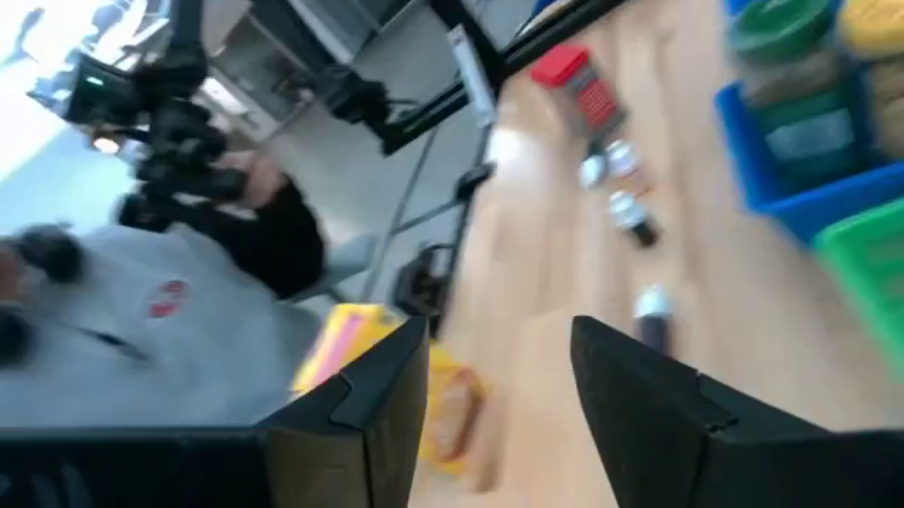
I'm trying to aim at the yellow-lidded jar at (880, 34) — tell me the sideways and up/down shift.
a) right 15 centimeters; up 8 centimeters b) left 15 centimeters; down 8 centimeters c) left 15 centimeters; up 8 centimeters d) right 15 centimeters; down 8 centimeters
a
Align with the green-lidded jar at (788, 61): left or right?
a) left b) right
b
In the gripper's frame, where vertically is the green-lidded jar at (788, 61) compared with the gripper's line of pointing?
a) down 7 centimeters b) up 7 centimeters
b
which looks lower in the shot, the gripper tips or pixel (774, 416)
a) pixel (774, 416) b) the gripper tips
a
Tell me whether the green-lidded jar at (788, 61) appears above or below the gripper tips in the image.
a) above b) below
a
